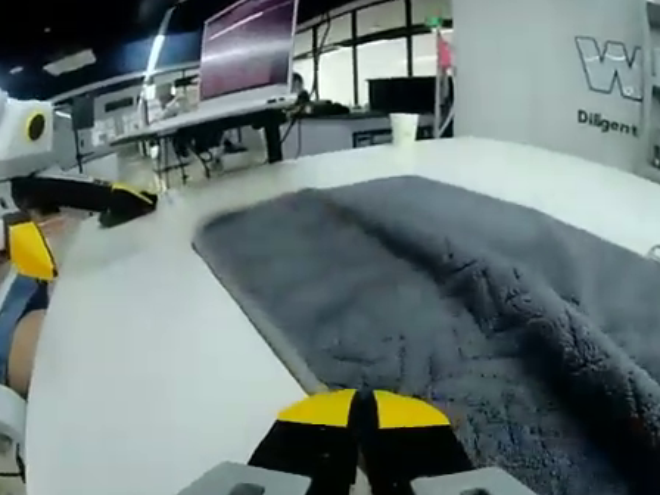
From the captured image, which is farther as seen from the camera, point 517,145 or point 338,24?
point 338,24

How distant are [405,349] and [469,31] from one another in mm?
2980

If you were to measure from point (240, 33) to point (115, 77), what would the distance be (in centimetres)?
623.9

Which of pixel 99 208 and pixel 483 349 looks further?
pixel 99 208

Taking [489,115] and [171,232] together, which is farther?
[489,115]

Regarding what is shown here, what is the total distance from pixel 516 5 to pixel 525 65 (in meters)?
0.578

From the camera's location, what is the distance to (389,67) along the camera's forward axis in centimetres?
362.7

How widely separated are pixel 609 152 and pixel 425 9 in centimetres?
269.4

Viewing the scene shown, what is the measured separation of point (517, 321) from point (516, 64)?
2.786 metres

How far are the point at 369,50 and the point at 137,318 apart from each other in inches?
182.05

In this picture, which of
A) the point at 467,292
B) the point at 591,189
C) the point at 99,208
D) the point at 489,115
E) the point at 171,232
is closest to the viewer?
the point at 467,292

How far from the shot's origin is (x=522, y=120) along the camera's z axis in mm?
2110

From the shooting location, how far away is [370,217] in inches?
11.15

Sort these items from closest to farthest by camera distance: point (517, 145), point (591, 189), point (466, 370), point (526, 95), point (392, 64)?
point (466, 370) < point (591, 189) < point (517, 145) < point (526, 95) < point (392, 64)

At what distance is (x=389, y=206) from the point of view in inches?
12.11

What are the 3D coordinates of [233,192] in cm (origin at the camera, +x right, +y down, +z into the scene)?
(-14.4, -8.2, 44.5)

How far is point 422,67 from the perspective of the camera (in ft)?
10.698

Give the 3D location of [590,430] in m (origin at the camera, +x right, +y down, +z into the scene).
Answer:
(0.102, 0.074, 0.075)

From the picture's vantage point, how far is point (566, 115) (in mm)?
1797

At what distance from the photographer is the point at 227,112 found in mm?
408

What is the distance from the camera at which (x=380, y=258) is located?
22.0cm

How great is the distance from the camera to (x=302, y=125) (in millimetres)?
2397

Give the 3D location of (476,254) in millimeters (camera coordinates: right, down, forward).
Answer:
(100, 4, 197)
